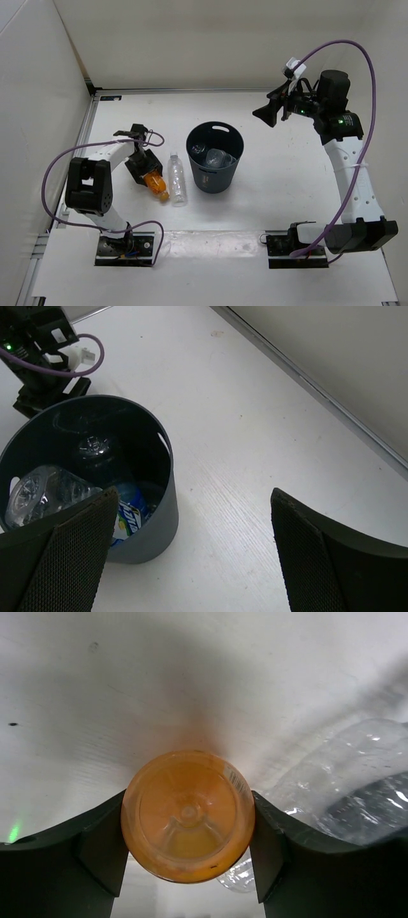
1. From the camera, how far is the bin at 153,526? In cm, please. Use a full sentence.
The distance from the camera to the bin at 153,526 is 31.2 centimeters.
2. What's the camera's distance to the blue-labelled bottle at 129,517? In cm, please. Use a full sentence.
In camera coordinates, the blue-labelled bottle at 129,517 has a depth of 35.5 centimeters.
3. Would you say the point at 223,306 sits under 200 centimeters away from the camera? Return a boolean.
true
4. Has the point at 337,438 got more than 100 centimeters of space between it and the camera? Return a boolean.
false
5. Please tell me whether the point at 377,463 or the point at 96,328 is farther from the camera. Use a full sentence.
As for the point at 377,463 and the point at 96,328, the farther away is the point at 96,328.
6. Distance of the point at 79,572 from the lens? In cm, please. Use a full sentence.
The distance between the lens and the point at 79,572 is 10.5 centimeters.
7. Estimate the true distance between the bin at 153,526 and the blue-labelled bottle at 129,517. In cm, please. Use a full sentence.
From the bin at 153,526 to the blue-labelled bottle at 129,517 it is 5.8 centimeters.
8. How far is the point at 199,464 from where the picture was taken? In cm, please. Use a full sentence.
The point at 199,464 lies at roughly 56.3 centimeters from the camera.
